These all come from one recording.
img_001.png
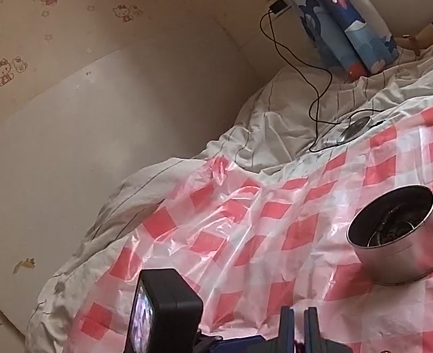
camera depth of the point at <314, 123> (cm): 93.7
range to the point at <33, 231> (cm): 79.0
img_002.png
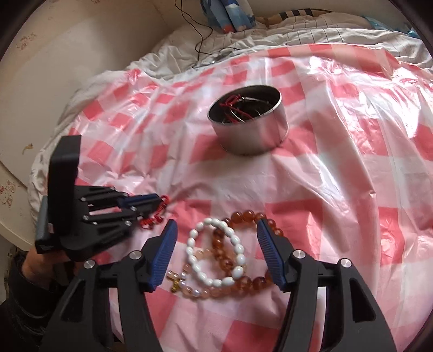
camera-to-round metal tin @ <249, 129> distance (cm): 16.6
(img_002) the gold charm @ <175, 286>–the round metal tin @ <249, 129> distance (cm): 17.2
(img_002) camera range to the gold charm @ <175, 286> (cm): 13.0
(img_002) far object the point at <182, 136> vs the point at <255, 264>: point at <182, 136>
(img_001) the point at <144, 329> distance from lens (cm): 18.5
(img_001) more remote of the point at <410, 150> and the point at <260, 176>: point at <260, 176>
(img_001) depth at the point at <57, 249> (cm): 81.1
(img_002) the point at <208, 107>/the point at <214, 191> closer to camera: point at <214, 191>
